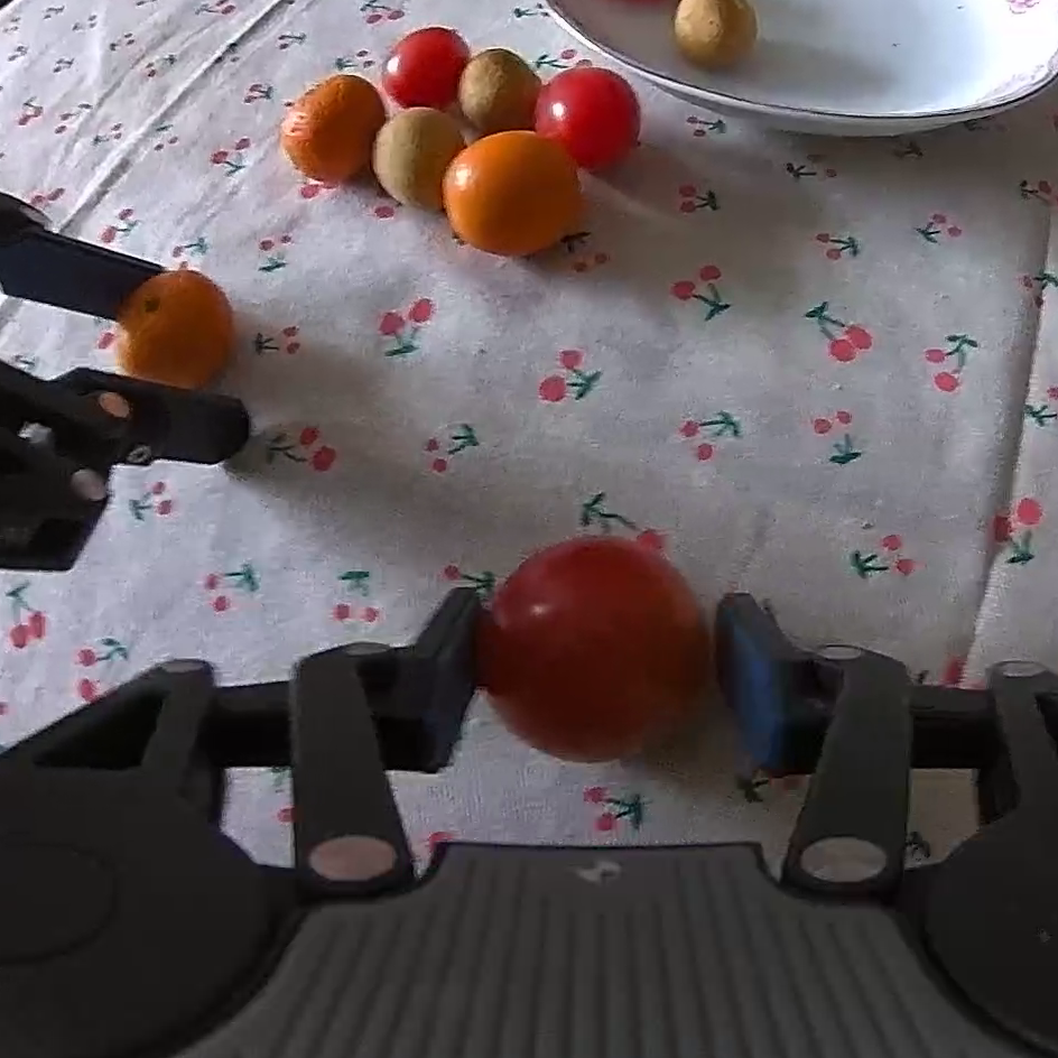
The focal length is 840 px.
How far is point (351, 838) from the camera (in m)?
0.06
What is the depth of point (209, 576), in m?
0.18
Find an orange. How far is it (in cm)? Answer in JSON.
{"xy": [177, 344], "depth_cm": 18.1}
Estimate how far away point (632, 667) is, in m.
0.12
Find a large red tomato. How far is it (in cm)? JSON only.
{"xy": [593, 648], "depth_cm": 11.8}
